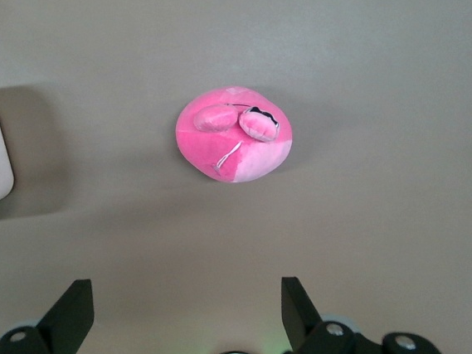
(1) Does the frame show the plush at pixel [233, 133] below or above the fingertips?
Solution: above
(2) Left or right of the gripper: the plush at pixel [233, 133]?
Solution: right
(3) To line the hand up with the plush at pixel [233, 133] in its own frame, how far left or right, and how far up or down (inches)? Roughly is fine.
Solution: 2 in to the right; 3 in up
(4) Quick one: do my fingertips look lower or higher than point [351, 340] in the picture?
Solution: higher
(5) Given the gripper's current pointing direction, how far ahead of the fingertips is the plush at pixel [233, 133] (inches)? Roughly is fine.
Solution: 12 in
